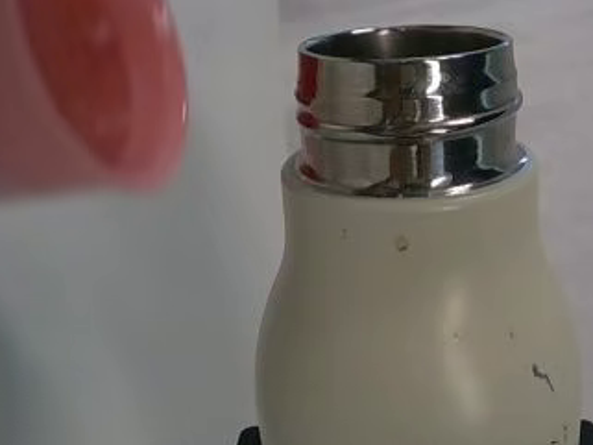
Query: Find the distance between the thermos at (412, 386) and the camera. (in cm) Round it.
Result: 13 centimeters
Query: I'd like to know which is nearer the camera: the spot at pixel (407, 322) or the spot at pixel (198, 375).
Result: The spot at pixel (407, 322)
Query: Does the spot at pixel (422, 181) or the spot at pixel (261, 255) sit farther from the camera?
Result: The spot at pixel (261, 255)
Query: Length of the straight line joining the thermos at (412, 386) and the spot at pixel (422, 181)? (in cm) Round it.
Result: 4 centimeters
